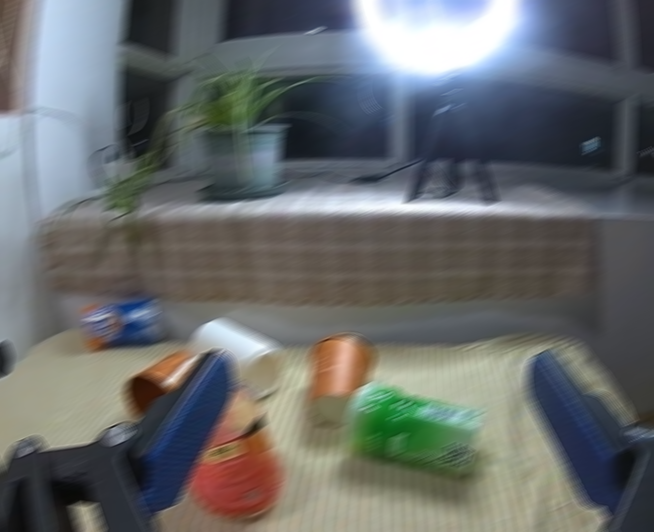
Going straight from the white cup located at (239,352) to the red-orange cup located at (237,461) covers 0.17 meters.
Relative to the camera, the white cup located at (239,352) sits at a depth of 0.41 meters.
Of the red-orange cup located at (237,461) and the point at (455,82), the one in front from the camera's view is the red-orange cup located at (237,461).
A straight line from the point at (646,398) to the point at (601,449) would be 0.83 meters long.
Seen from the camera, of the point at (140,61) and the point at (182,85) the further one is the point at (182,85).
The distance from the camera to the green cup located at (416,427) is 0.30 meters.
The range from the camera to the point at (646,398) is 0.56 meters.
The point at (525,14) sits 1.00 meters from the camera.
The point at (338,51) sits 1.08 meters from the camera.
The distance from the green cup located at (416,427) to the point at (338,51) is 1.14 meters.
